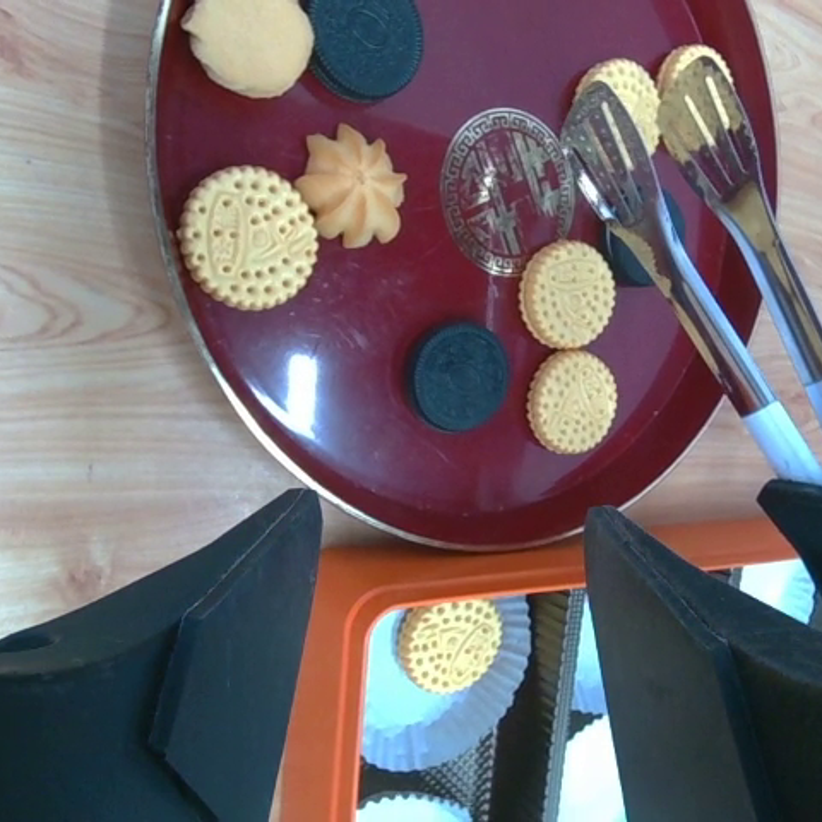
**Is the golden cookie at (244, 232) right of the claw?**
No.

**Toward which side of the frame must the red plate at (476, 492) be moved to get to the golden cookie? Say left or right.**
Left.

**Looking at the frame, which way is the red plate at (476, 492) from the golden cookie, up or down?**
Down.

